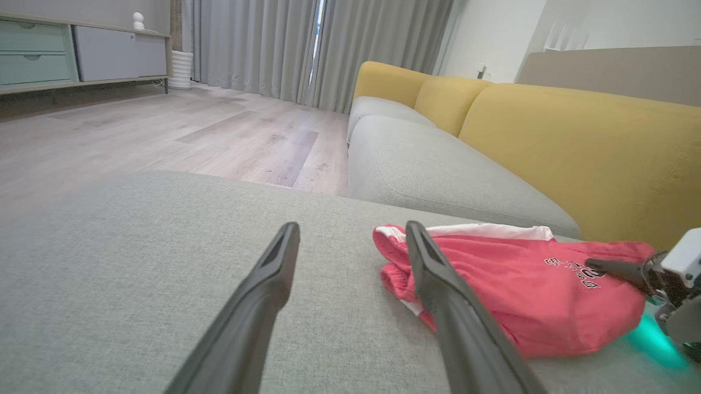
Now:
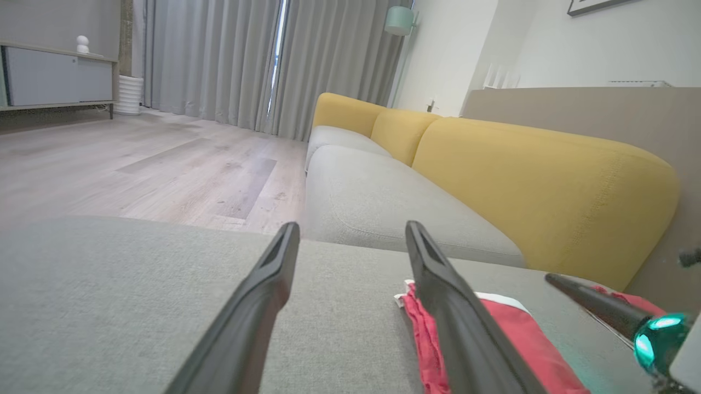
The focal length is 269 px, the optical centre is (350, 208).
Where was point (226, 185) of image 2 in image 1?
[272, 155]
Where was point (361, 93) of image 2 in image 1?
[405, 61]
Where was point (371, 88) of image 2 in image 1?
[416, 55]
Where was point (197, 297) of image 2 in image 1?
[273, 236]
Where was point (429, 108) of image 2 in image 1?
[480, 74]
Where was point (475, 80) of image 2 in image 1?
[534, 42]
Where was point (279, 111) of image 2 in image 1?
[320, 82]
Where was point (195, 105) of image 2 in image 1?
[241, 79]
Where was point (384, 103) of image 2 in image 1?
[430, 70]
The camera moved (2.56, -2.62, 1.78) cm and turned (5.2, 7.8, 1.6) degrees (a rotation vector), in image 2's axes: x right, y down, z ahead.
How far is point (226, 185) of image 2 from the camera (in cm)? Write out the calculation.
Same point in image 1: (272, 155)
Lens distortion: small
Corrected for the turn = (272, 155) rotated by (-5.2, -7.8, -1.6) degrees = (231, 181)
Parallax in x = 231 - 226 = 5 px, too small to triangulate
Depth by eye ≈ 151.7 cm
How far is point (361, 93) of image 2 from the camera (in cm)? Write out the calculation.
Same point in image 1: (405, 61)
Lens distortion: small
Corrected for the turn = (405, 61) rotated by (-5.2, -7.8, -1.6) degrees = (363, 93)
Parallax in x = 363 - 361 = 2 px, too small to triangulate
Depth by eye ≈ 349.7 cm
